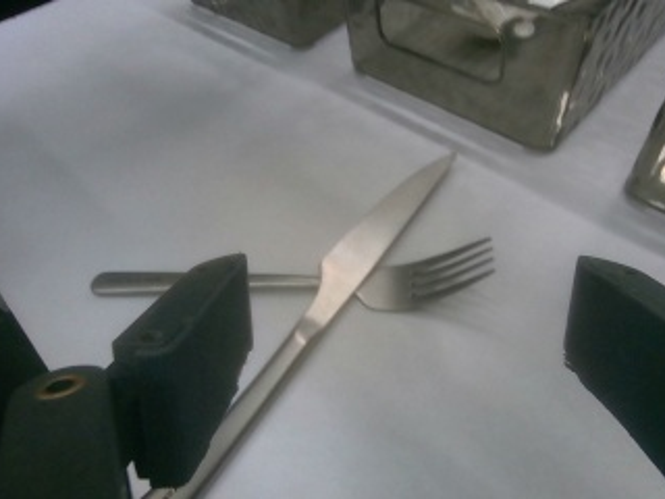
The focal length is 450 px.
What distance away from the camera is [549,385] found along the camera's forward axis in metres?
0.167

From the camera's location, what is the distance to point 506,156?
0.792 feet

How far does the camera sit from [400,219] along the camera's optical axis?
223mm

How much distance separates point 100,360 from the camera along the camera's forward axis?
20.6 centimetres

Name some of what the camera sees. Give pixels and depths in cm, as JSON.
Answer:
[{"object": "fork", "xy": [416, 279], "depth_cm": 20.2}, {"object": "shiny metal knife", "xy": [343, 273], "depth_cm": 21.0}]

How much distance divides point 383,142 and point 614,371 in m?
0.203

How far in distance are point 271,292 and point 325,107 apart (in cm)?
13.9

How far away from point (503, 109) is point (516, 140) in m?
0.019

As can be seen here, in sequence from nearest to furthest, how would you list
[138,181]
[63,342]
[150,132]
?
1. [63,342]
2. [138,181]
3. [150,132]

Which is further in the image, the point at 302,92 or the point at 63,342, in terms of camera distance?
the point at 302,92

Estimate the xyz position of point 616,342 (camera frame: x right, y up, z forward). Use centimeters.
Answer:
(5.3, -1.7, 8.0)

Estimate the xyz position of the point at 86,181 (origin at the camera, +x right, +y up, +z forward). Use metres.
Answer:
(-0.147, 0.041, 0.283)

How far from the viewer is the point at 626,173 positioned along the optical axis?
22.1 cm

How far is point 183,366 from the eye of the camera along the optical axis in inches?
2.73

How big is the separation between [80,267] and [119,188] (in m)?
0.056

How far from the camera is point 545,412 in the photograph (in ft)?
0.531

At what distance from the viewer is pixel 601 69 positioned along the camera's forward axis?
0.223 m

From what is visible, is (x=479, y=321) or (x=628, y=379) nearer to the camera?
(x=628, y=379)
